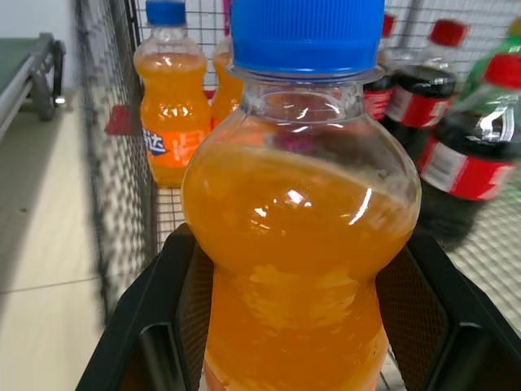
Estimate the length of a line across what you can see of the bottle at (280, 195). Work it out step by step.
Real span ≈ 5.5 cm
Edges: (182, 195), (420, 195)
Span in the image = 420 - 182 = 238 px
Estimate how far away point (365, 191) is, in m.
0.066
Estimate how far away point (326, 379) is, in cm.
8.7
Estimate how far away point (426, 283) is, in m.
0.065
